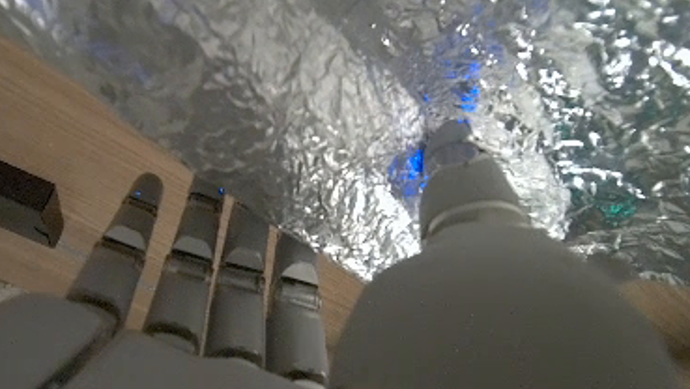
Operator: What's the distance to point (x=79, y=122) from the camera position? Use inches.
Robot: 7.9
Operator: In this image, is point (x=649, y=305) over 20in away from the camera? Return a boolean.
Robot: false
Operator: Please report the distance between the lens and point (x=81, y=109). Use inches.
Robot: 7.6
Operator: Depth of point (x=154, y=150) from the viewer? Use inches.
Robot: 8.2
Operator: Does point (x=8, y=292) appear closer to the camera than point (x=681, y=335) in this picture? Return a boolean.
Robot: false
Operator: Measure how far point (x=154, y=150) and point (x=649, y=305) are from each other. Use inches.
Robot: 10.6
Operator: what depth is point (x=49, y=197) at
Use inches.
Robot: 9.9
Operator: Measure how far point (x=79, y=122) and point (x=8, y=292) are from each other. Use inches.
Robot: 18.0
